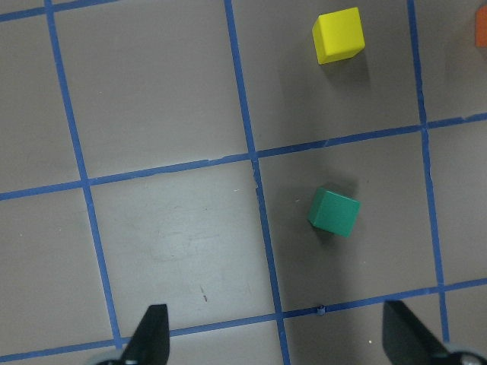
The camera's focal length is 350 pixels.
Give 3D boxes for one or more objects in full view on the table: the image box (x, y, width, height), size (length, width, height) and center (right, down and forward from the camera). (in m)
- yellow cube: [312, 8, 52, 57], [0.055, 0.055, 0.049], [0.118, -0.183, 0.454] m

